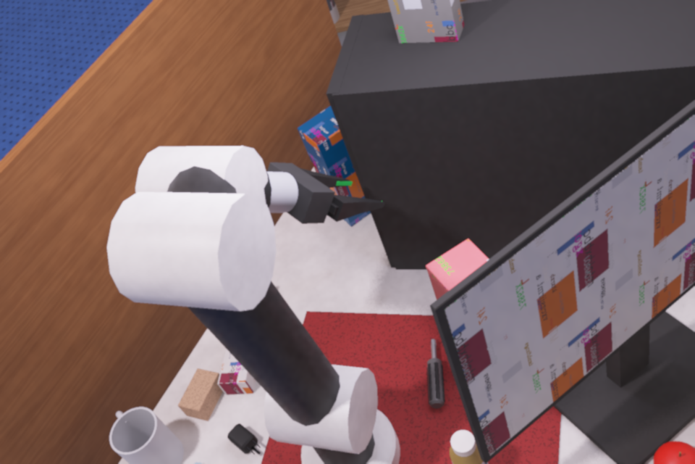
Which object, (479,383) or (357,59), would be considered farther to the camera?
(357,59)

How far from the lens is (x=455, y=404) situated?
1.126m

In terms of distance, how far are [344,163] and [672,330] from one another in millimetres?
577

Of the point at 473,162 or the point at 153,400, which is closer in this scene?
the point at 473,162

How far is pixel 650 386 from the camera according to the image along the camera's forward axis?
3.453 ft

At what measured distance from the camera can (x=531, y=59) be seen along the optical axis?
0.980 m

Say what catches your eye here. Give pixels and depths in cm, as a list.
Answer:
- plug (243,439): 115.7 cm
- screwdriver (435,379): 113.4 cm

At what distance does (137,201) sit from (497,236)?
2.144 feet

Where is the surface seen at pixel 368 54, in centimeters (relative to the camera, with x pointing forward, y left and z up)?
(108.2, -3.0, 24.9)

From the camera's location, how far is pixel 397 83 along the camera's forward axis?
3.352ft

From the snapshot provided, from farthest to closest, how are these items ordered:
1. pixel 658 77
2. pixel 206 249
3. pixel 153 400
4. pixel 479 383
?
pixel 153 400
pixel 658 77
pixel 479 383
pixel 206 249

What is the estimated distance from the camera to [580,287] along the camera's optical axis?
0.820 m

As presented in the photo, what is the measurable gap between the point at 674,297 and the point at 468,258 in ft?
0.860

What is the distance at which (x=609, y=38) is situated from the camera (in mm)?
964

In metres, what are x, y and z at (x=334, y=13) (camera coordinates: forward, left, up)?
(2.055, 0.034, 0.580)

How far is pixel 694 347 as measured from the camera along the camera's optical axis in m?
1.072

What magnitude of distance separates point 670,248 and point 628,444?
0.283 meters

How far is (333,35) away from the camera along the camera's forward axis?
171.2 cm
